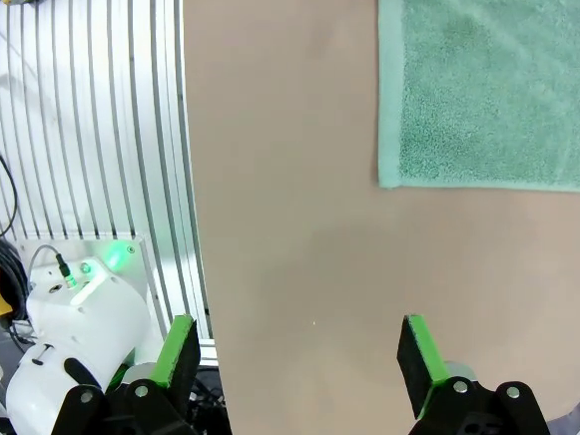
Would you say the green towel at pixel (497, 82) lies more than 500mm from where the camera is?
no
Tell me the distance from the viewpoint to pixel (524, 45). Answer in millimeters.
233
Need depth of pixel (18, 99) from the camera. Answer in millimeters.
391
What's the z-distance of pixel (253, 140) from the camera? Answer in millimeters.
276
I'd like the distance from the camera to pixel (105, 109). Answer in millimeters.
398
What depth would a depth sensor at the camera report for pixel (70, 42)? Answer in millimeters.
365
